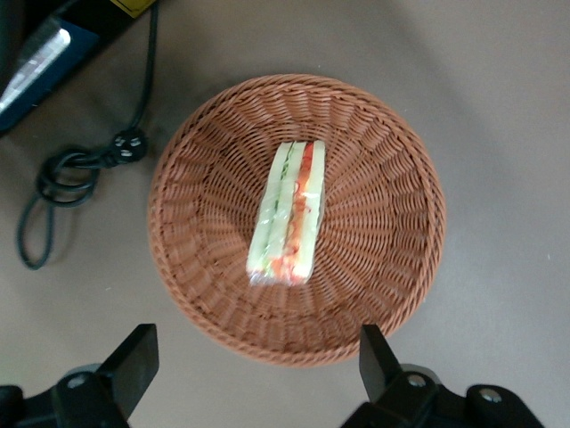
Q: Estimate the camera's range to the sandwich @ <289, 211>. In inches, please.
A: It's roughly 11.6 in from the lens.
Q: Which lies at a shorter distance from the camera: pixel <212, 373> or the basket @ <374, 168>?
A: The basket @ <374, 168> sits closer.
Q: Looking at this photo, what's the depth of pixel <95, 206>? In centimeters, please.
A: Depth: 41.0 cm.
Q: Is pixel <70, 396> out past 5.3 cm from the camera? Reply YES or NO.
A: YES
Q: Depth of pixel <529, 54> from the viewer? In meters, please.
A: Estimated at 0.344 m.
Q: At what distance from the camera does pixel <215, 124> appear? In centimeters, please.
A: Close to 34.0 cm.
